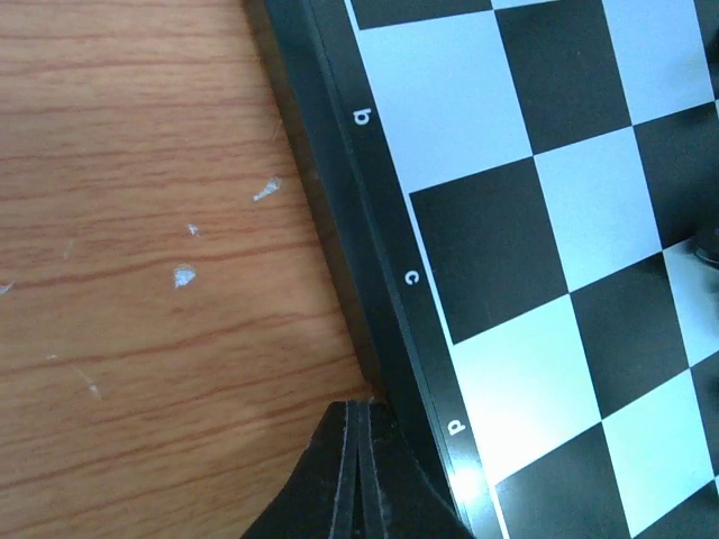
Based on this photo, what's the distance between point [482, 364] and point [115, 448]? (in mm) Best guess: 77 millimetres.
What's the distance to point [137, 177] from the camera position? (in mm) Maybe 84 millimetres.
Let me know the depth of point [272, 212]. (in mm) Close to 93 millimetres.
Work out how far point [595, 487] is from the camera's viewpoint. (in mm) The camera is 109 millimetres from point [595, 487].
Compute the depth of point [374, 176] in camera coordinates. (in mm) Maybe 91 millimetres.
Looking at this photo, what's the depth of point [482, 364]? (in mm) 98 millimetres from the camera.
